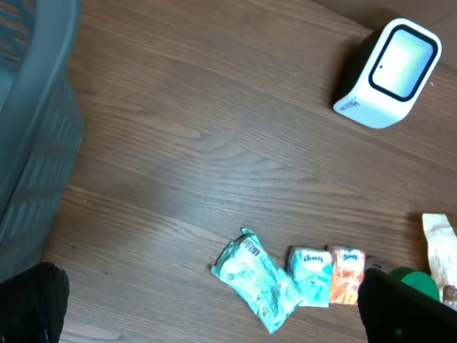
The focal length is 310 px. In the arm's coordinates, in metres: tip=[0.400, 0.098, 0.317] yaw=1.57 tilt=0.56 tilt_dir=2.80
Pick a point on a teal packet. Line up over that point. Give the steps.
Teal packet: pixel (246, 268)
Spot straight below the gripper: (159, 213)
Offset right in the image ≈ 0.113 m
Offset up in the image ≈ -0.072 m
Image right, in the arm's axes = (cos(yaw), sin(yaw)) = (cos(1.57), sin(1.57)) = (0.001, 1.000)
Image up, in the arm's axes = (-sin(yaw), cos(yaw)) = (-1.000, 0.001)
Move = offset right × image right + offset up × image up = 0.113 × (0.001, 1.000) + (-0.072) × (-1.000, 0.001) = (0.072, 0.113) m
New position = tip + move = (0.400, 0.098) + (0.072, 0.113) = (0.472, 0.211) m
Length of the move = √(0.072² + 0.113²) = 0.134 m
Lined up already (within 0.02 m)? 0.134 ≥ 0.02, so no
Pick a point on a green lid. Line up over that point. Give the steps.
Green lid: pixel (411, 276)
Spot straight below the gripper: (159, 213)
Offset right in the image ≈ 0.310 m
Offset up in the image ≈ -0.076 m
Image right, in the arm's axes = (cos(yaw), sin(yaw)) = (cos(1.57), sin(1.57)) = (0.001, 1.000)
Image up, in the arm's axes = (-sin(yaw), cos(yaw)) = (-1.000, 0.001)
Move = offset right × image right + offset up × image up = 0.310 × (0.001, 1.000) + (-0.076) × (-1.000, 0.001) = (0.076, 0.310) m
New position = tip + move = (0.400, 0.098) + (0.076, 0.310) = (0.476, 0.408) m
Length of the move = √(0.076² + 0.310²) = 0.319 m
Lined up already (within 0.02 m)? 0.319 ≥ 0.02, so no
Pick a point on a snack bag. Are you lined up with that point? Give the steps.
Snack bag: pixel (309, 261)
Spot straight below the gripper: (159, 213)
Offset right in the image ≈ 0.202 m
Offset up in the image ≈ -0.065 m
Image right, in the arm's axes = (cos(yaw), sin(yaw)) = (cos(1.57), sin(1.57)) = (0.001, 1.000)
Image up, in the arm's axes = (-sin(yaw), cos(yaw)) = (-1.000, 0.001)
Move = offset right × image right + offset up × image up = 0.202 × (0.001, 1.000) + (-0.065) × (-1.000, 0.001) = (0.065, 0.202) m
New position = tip + move = (0.400, 0.098) + (0.065, 0.202) = (0.465, 0.300) m
Length of the move = √(0.065² + 0.202²) = 0.212 m
Lined up (within 0.02 m)? 0.212 ≥ 0.02, so no
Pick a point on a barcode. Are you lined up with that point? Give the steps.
Barcode: pixel (248, 244)
Spot straight below the gripper: (159, 213)
Offset right in the image ≈ 0.117 m
Offset up in the image ≈ -0.041 m
Image right, in the arm's axes = (cos(yaw), sin(yaw)) = (cos(1.57), sin(1.57)) = (0.001, 1.000)
Image up, in the arm's axes = (-sin(yaw), cos(yaw)) = (-1.000, 0.001)
Move = offset right × image right + offset up × image up = 0.117 × (0.001, 1.000) + (-0.041) × (-1.000, 0.001) = (0.041, 0.117) m
New position = tip + move = (0.400, 0.098) + (0.041, 0.117) = (0.441, 0.215) m
Length of the move = √(0.041² + 0.117²) = 0.124 m
Lined up (within 0.02 m)? 0.124 ≥ 0.02, so no
